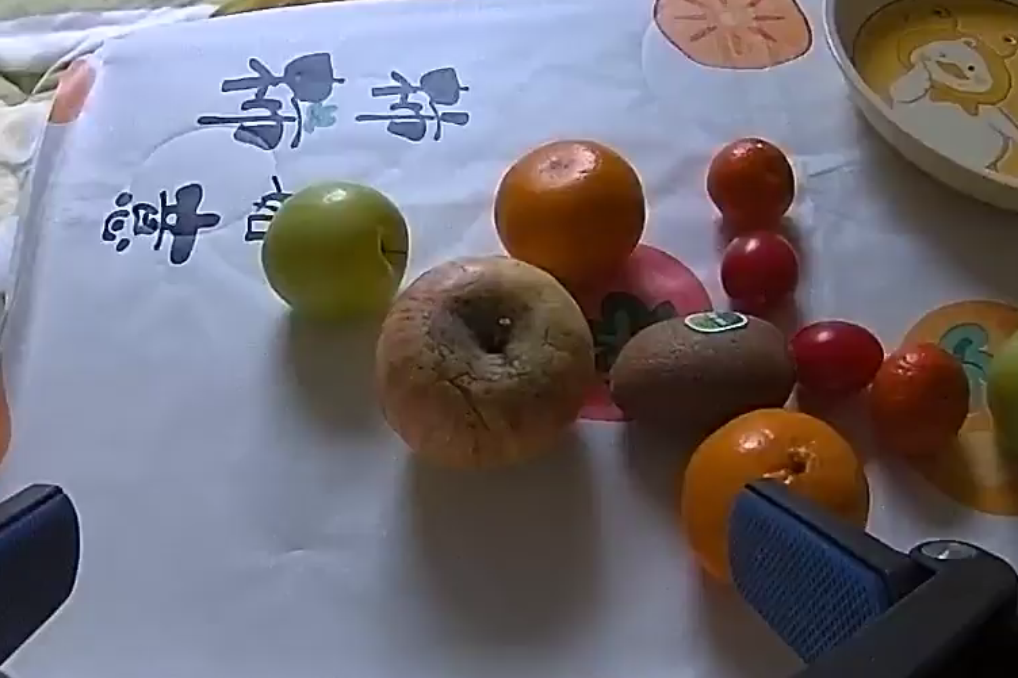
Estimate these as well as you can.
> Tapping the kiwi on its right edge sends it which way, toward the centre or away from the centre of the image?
toward the centre
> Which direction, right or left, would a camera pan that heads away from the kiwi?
left
